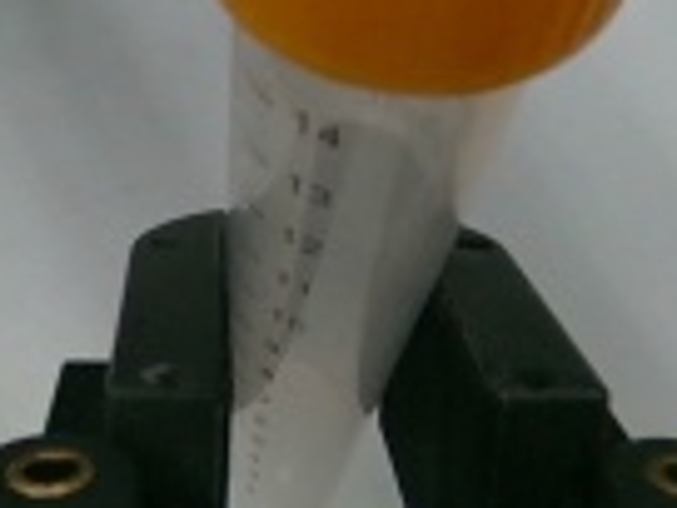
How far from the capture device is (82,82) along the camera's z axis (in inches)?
10.09

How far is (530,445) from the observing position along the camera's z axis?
0.076 metres

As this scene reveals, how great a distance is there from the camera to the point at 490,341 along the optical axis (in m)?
0.081

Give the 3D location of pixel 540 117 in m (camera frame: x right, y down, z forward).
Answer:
(0.046, -0.032, 0.261)

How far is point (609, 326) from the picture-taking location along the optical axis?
0.787ft

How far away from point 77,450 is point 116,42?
0.208 m

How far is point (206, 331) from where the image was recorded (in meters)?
0.080

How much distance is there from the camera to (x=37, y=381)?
0.225 m

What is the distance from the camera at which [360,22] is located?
4.2 centimetres

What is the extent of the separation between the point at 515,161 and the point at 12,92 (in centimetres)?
12.0

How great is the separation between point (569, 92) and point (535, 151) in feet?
0.064

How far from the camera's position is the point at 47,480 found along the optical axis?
2.60 inches

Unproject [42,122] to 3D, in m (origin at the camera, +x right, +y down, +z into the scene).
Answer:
(-0.071, -0.031, 0.251)

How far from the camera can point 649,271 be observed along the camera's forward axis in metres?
0.246

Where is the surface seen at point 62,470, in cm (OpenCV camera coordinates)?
(-1.8, 1.4, 6.7)
